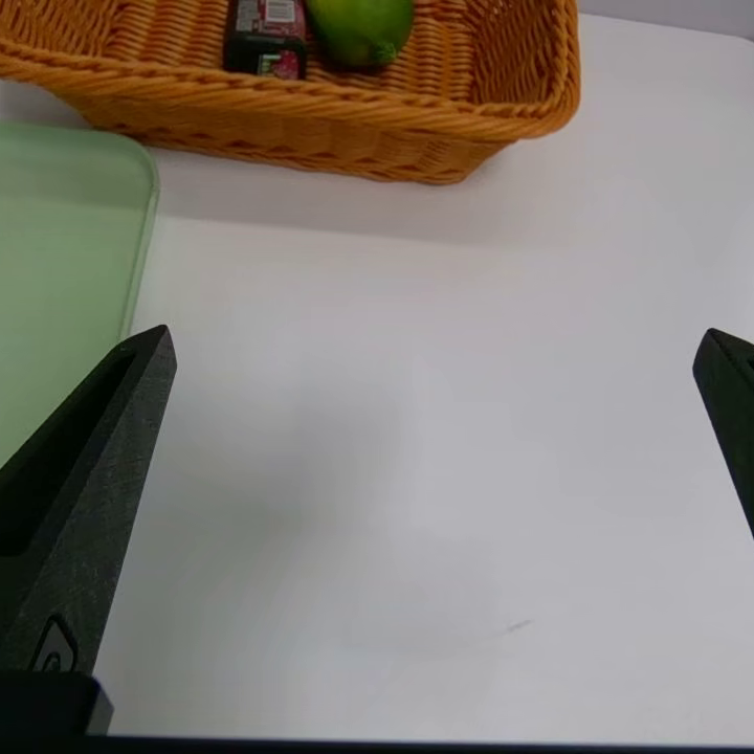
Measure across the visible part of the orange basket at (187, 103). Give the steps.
Physical size ≈ 25.5 cm
Edge pixels: (52, 92), (579, 92)
Size in the image = 579 − 52 = 527 px
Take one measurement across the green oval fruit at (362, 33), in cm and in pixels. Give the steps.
Physical size ≈ 5.3 cm
Edge pixels: (317, 33), (409, 33)
Size in the image = 409 − 317 = 92 px
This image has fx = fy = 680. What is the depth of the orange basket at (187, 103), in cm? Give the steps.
Depth = focal length × physical size ÷ size in the image = 680 × 25.5 ÷ 527 = 32.9 cm
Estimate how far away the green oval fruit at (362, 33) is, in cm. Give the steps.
Depth = focal length × physical size ÷ size in the image = 680 × 5.3 ÷ 92 = 39.2 cm
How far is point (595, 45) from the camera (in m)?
0.475
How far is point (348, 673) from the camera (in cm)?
29.9
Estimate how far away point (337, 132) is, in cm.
35.1
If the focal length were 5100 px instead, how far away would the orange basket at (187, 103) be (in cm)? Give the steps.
Depth = focal length × physical size ÷ size in the image = 5100 × 25.5 ÷ 527 = 246.8 cm
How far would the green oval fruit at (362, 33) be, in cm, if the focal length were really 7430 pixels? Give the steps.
Depth = focal length × physical size ÷ size in the image = 7430 × 5.3 ÷ 92 = 428.0 cm
